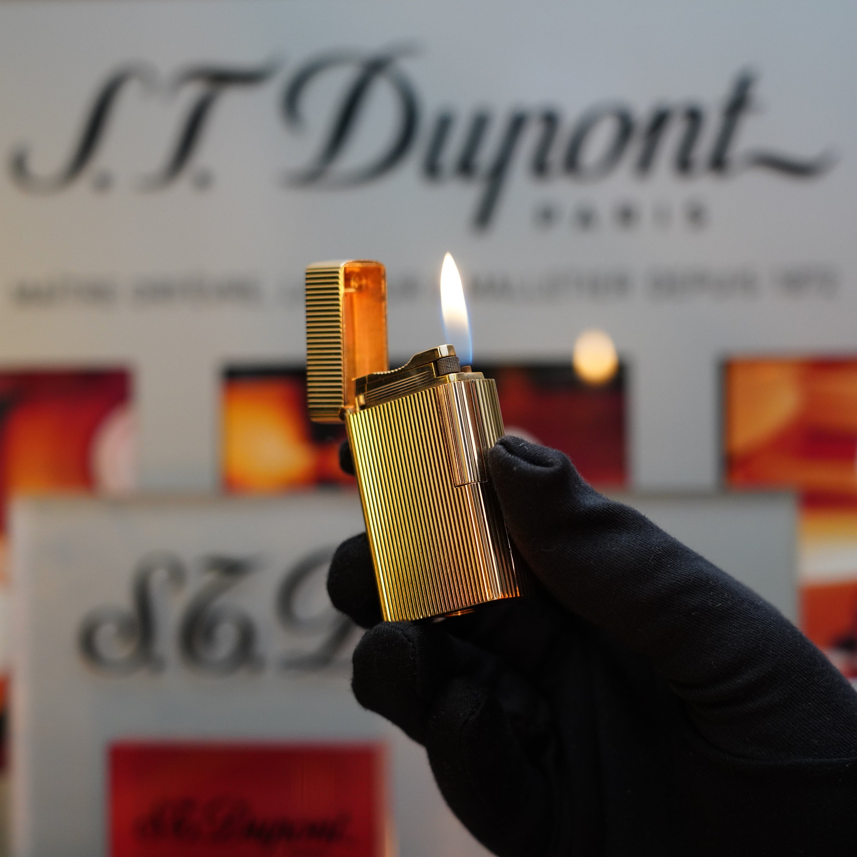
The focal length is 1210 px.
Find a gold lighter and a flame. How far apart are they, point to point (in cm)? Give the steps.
Gold lighter: at (409, 451), depth ≈ 24.9 cm
Flame: at (455, 311), depth ≈ 26.6 cm
Difference in the image plane ≈ 3.2 cm
Depth difference = 26.6 − 24.9 = 1.7 cm
Straight-line distance = √(difference in the image plane² + depth difference²) = √(3.2² + 1.7²) = 3.6 cm
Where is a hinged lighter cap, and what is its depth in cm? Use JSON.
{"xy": [344, 333], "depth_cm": 26.1}
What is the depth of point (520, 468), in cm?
24.1
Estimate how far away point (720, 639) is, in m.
0.255
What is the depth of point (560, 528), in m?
0.250
